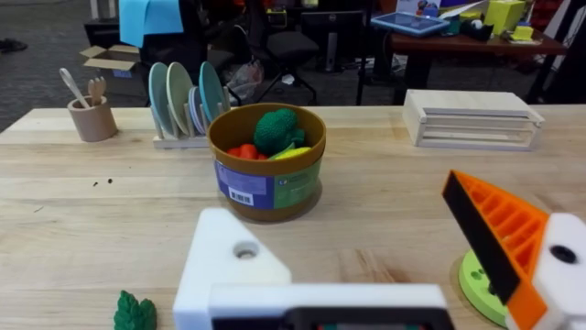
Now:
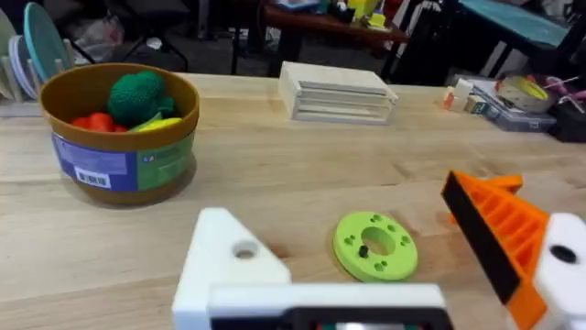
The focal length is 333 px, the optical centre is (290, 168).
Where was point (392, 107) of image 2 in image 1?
[536, 131]
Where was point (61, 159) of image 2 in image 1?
[220, 181]
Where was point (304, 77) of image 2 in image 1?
[429, 104]
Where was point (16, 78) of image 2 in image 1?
[191, 118]
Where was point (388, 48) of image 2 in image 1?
[540, 61]
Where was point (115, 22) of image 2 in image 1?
[257, 64]
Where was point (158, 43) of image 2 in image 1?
[291, 79]
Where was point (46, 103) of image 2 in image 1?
[212, 137]
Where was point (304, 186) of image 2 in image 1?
[427, 214]
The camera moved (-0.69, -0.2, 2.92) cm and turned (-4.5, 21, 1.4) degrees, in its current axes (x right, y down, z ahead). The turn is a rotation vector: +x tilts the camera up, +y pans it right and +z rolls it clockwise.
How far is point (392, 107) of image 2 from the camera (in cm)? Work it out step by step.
Same point in image 1: (536, 131)
Lens distortion: small
With the camera's turn undone = (536, 131) rotated by (4.5, -21, -1.4) degrees = (383, 109)
Disparity in x = 383 - 392 = -9 px, too small to triangulate
Depth ≈ 57.4 cm
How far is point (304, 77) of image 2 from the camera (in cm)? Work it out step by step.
Same point in image 1: (429, 104)
Lens distortion: small
With the camera's turn undone = (429, 104) rotated by (4.5, -21, -1.4) degrees = (299, 80)
Disparity in x = 299 - 304 = -5 px, too small to triangulate
Depth ≈ 55.8 cm
